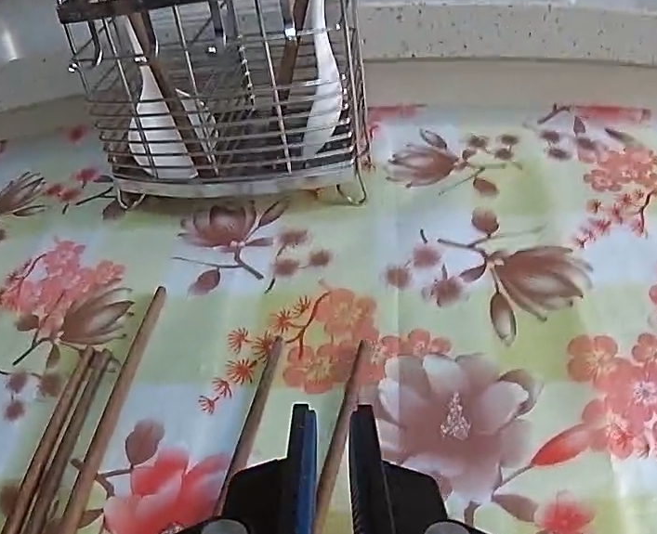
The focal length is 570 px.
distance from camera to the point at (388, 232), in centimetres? That's 32.1 centimetres.
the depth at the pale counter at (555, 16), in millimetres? About 316 millimetres.
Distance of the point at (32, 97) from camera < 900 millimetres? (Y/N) Y.
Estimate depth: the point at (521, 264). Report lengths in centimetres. It's 29.5 centimetres away.
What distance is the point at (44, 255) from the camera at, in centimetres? Its depth is about 34.6 centimetres.
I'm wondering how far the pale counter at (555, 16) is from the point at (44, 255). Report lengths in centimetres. 36.5 centimetres
